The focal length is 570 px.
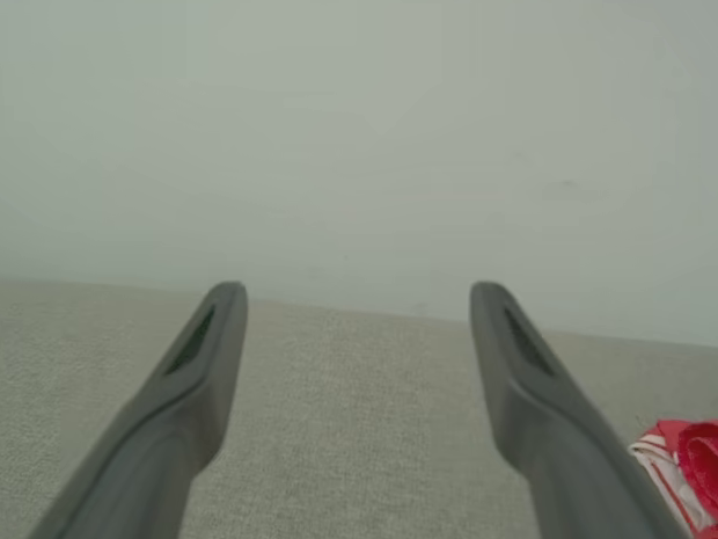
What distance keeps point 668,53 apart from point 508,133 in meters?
0.16

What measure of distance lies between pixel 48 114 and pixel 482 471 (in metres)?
0.63

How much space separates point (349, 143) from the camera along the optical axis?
0.61 meters

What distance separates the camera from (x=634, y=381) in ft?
1.27

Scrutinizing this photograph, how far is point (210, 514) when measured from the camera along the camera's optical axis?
26.9 cm

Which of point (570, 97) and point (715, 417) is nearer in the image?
point (715, 417)

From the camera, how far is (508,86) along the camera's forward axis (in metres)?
0.56

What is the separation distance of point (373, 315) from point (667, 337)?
0.37 meters

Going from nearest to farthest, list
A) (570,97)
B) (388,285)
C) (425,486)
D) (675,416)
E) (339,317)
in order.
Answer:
(425,486), (675,416), (339,317), (570,97), (388,285)

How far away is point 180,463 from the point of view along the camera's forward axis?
7.7 cm

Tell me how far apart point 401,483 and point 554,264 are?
40.2cm

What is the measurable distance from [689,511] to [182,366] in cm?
28.4

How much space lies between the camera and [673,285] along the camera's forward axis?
61.0cm

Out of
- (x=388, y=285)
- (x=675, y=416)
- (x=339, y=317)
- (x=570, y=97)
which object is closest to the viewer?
(x=675, y=416)

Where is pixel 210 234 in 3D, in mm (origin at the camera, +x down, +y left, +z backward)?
(-43, 179, -676)

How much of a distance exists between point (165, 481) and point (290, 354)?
33.3 cm

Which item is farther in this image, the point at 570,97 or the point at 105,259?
the point at 105,259

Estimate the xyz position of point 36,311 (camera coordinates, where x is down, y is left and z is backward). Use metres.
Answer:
(0.034, 0.265, -0.458)

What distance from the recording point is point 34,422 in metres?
0.32

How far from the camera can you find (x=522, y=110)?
1.867 feet

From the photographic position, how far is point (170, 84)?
61.6 cm

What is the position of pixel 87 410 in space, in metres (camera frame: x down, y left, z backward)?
(0.084, 0.162, -0.335)

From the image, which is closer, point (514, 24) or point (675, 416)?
point (675, 416)
